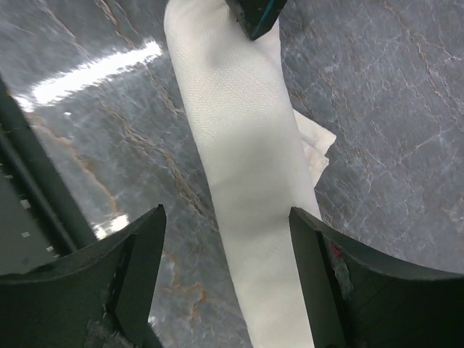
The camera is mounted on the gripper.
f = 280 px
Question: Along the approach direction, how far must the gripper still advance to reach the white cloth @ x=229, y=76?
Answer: 58 millimetres

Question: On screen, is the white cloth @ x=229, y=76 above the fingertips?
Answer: yes

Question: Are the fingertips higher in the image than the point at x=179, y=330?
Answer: yes

